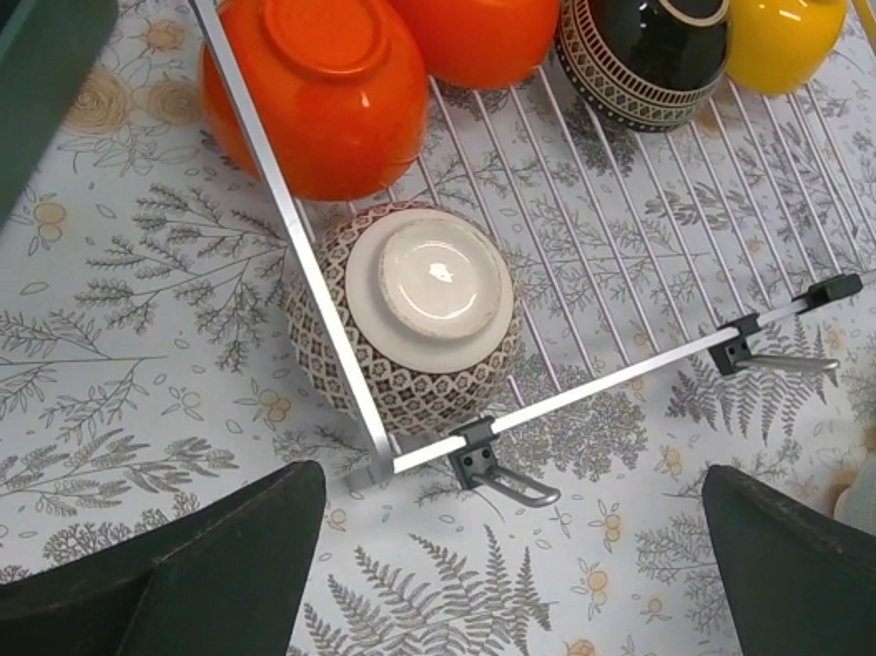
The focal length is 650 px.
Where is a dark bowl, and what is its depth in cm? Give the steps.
Location: (644, 58)
Endpoints: (562, 64), (723, 64)
Size in the image = 723 - 562 = 161 px
Real size ≈ 9.5 cm
Distance from the camera = focal length × real size / size in the image = 650 × 9.5 / 161 = 38.4 cm
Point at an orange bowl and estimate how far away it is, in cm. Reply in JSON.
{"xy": [329, 63], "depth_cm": 27.3}
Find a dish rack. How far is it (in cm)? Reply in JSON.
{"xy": [755, 233], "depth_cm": 48.2}
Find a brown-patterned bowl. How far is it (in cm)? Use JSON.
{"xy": [419, 283], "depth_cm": 26.7}
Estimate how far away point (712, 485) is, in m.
0.148
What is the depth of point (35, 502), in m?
0.295
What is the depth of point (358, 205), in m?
0.373
